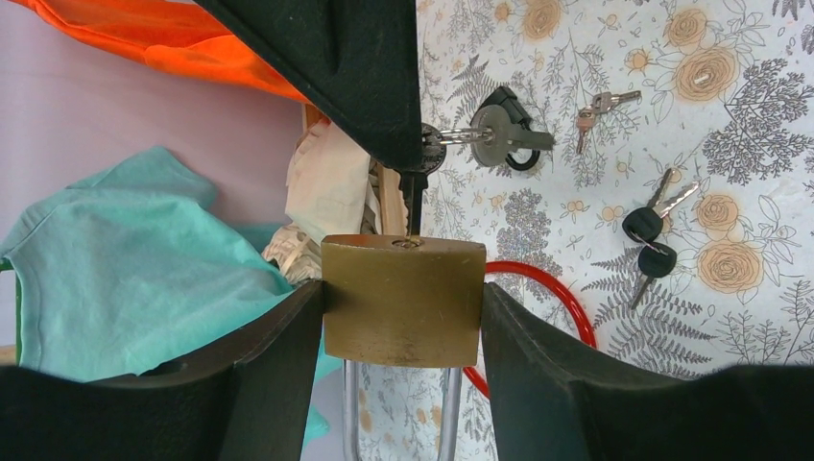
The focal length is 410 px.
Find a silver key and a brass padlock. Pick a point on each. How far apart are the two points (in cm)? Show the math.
Silver key: pixel (606, 101), depth ≈ 36.8 cm
Brass padlock: pixel (402, 282), depth ≈ 13.8 cm
Difference in the image plane ≈ 22.5 cm
Depth difference = 36.8 - 13.8 = 23.0 cm
Total distance = sqrt(difference in the image plane^2 + depth difference^2) = sqrt(22.5^2 + 23.0^2) = 32.2 cm
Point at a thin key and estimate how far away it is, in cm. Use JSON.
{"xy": [657, 254], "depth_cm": 33.5}
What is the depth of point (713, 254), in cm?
31.2
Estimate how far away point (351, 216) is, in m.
0.547
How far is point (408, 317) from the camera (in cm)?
14.2
